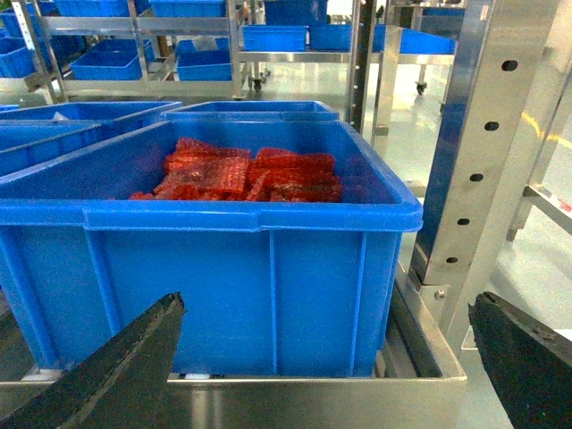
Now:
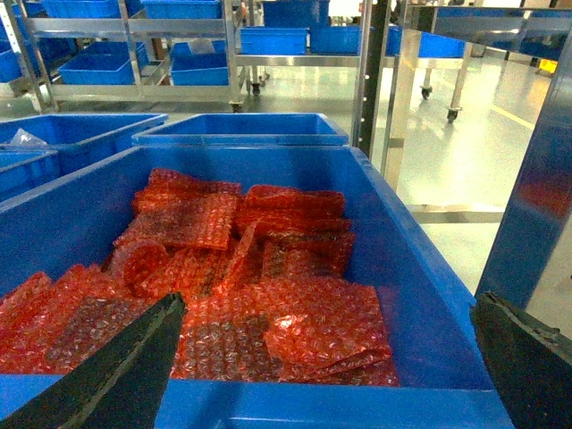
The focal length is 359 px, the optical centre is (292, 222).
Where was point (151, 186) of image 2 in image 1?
[178, 151]
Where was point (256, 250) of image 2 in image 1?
[265, 197]
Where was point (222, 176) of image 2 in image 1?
[235, 144]
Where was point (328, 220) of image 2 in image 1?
[321, 175]
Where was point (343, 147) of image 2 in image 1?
[334, 121]
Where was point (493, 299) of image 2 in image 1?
on the gripper
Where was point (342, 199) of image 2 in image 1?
[332, 160]
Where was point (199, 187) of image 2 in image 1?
[217, 152]
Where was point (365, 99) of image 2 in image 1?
[355, 86]
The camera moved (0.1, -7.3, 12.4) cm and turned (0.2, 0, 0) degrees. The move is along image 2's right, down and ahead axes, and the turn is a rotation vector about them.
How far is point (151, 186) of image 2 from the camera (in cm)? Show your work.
In image 1: (178, 151)
Lens distortion: small
With the camera's turn undone = (178, 151) rotated by (-0.2, 0, 0) degrees = (178, 152)
Shift in y = 152 − 186 = -34 px
Pixels from centre = 152 − 222 = -70 px
Depth = (focal length × move down − pixels from centre × move ahead) / shift = (359 × (-7.3) − (-70) × 12.4) / (-34) = (-2620.7 − (-868)) / (-34) = -1752.7 / (-34) = 51.6 cm
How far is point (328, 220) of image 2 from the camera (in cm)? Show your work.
In image 1: (321, 175)
Lens distortion: small
With the camera's turn undone = (321, 175) rotated by (-0.2, 0, 0) degrees = (321, 176)
Shift in y = 176 − 220 = -44 px
Pixels from centre = 176 − 222 = -46 px
Depth = (focal length × move down − pixels from centre × move ahead) / shift = (359 × (-7.3) − (-46) × 12.4) / (-44) = (-2620.7 − (-570.4)) / (-44) = -2050.3 / (-44) = 46.6 cm
